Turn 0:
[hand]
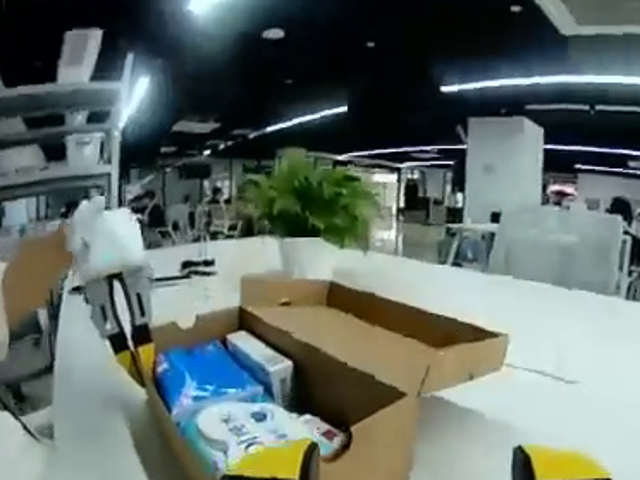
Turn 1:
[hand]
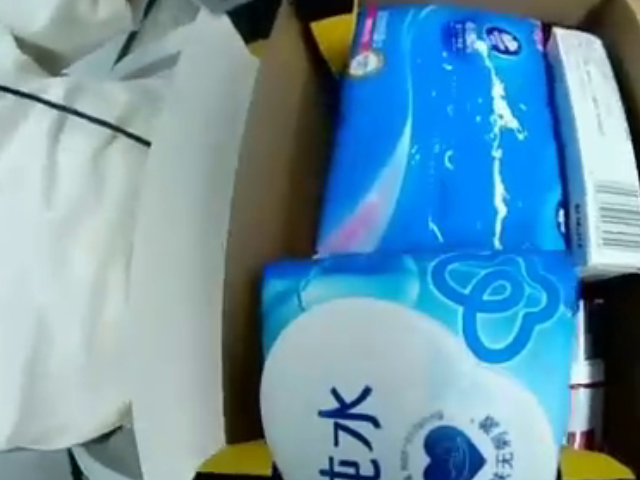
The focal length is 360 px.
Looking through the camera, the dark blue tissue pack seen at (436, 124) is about 0.13 meters away.
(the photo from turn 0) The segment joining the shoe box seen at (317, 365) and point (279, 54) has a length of 3.90 meters.
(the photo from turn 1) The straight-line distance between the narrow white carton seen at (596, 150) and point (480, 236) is 0.06 meters.
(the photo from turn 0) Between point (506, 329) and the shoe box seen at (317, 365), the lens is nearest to the shoe box seen at (317, 365).
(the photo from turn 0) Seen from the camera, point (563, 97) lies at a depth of 3.60 meters.
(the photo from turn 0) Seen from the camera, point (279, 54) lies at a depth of 3.56 meters.
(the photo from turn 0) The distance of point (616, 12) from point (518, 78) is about 1.81 meters.
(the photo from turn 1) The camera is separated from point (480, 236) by 0.12 meters.
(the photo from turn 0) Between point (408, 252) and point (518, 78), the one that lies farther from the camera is point (408, 252).
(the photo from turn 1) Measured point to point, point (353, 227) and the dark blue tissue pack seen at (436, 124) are 0.05 meters apart.
